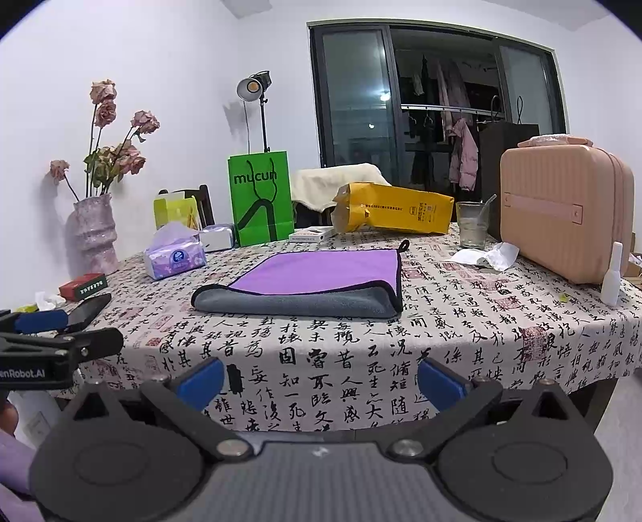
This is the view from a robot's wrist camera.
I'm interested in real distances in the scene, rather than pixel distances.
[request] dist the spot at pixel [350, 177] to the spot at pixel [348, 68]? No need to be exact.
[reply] 47 in
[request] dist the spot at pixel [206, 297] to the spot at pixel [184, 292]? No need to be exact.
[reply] 5 in
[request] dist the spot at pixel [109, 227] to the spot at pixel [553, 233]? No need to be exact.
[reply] 42 in
